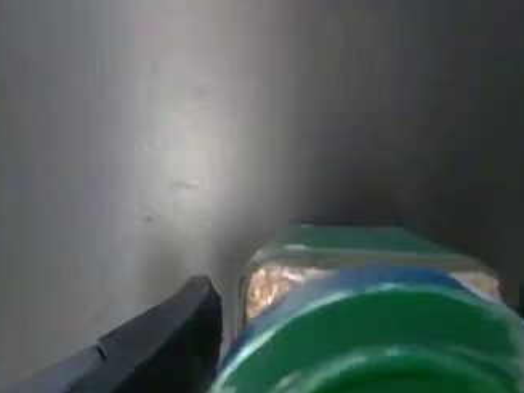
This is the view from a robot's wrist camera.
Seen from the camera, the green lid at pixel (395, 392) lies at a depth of 5.3 cm.
